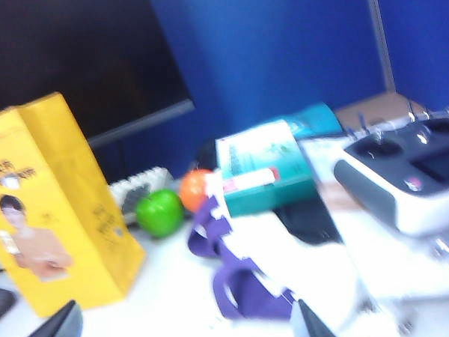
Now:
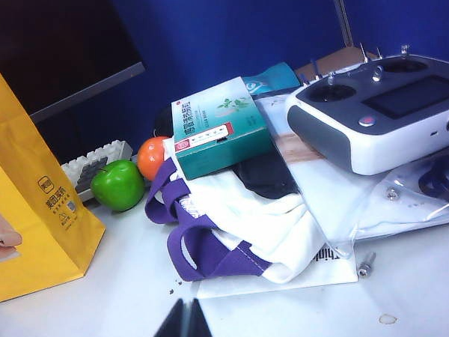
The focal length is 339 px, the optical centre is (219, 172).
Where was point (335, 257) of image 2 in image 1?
[377, 312]
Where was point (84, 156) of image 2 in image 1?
[128, 181]
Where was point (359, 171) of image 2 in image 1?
[405, 231]
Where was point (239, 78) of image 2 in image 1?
[284, 122]
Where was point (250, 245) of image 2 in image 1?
[290, 290]
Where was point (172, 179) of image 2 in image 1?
[217, 217]
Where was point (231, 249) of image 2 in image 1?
[272, 293]
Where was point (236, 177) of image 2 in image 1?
[279, 220]
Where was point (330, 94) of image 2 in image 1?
[377, 151]
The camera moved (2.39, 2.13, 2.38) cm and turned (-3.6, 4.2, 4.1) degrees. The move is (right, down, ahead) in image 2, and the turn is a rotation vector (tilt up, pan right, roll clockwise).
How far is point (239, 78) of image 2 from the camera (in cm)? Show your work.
Same point in image 1: (284, 122)
Lens distortion: small
With the camera's turn undone = (284, 122) rotated by (3.6, -4.2, -4.1) degrees = (255, 97)
Parallax in y = 97 - 78 = 19 px
Pixels from centre = 97 - 172 = -75 px
Depth = (focal length × move down - pixels from centre × move ahead) / parallax = (339 × 2.13 - (-75) × 2.38) / 19 = (722.07 - (-178.5)) / 19 = 900.57 / 19 = 47.4 cm
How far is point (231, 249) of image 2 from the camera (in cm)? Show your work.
Same point in image 1: (272, 293)
Lens distortion: small
With the camera's turn undone = (272, 293) rotated by (3.6, -4.2, -4.1) degrees = (254, 265)
Parallax in x = 254 - 231 = 23 px
Pixels from centre = 254 - 219 = 35 px
Depth = (focal length × move right - pixels from centre × move ahead) / parallax = (339 × 2.39 - 35 × 2.38) / 23 = (810.21 - 83.3) / 23 = 726.91 / 23 = 31.6 cm
